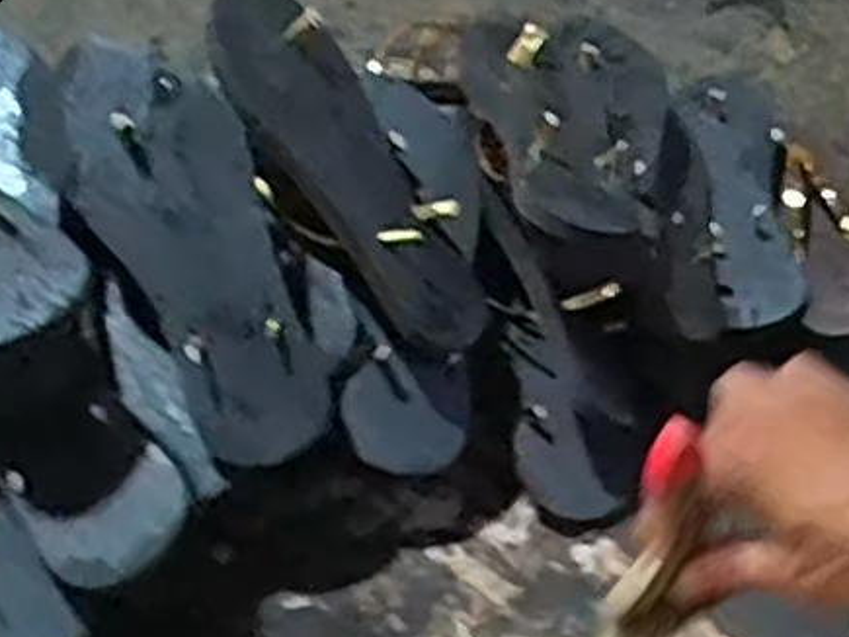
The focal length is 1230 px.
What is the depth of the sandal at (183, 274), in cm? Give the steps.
Edge pixels: (93, 39), (300, 455)
Real size ≈ 23.9 cm
Apparent size = √((300 − 93)² + (455 − 39)²) = 465 px
Distance from the camera = focal length × real size / apparent size = 1230 × 23.9 / 465 = 63.2 cm
